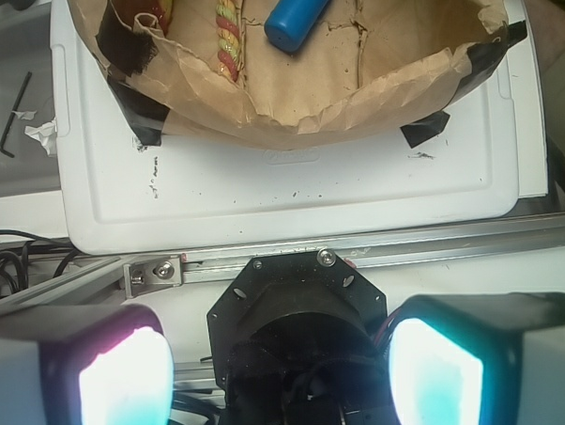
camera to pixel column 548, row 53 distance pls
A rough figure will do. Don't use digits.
thirty-two centimetres
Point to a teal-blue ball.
no teal-blue ball in this image
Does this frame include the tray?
yes
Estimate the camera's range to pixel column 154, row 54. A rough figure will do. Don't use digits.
fifteen centimetres
